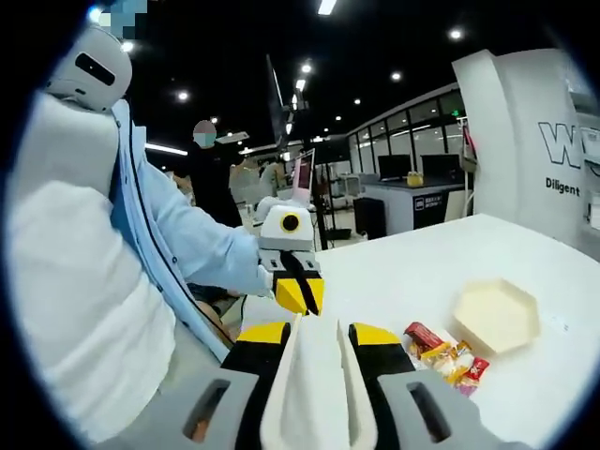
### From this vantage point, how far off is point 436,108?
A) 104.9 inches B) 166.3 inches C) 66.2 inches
A

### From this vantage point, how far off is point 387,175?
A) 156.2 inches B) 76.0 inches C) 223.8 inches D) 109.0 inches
D

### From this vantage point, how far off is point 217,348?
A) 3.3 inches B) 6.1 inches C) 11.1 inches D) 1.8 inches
C

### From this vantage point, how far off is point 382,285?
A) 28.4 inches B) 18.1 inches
B

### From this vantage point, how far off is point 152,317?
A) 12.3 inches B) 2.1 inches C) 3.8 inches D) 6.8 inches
D

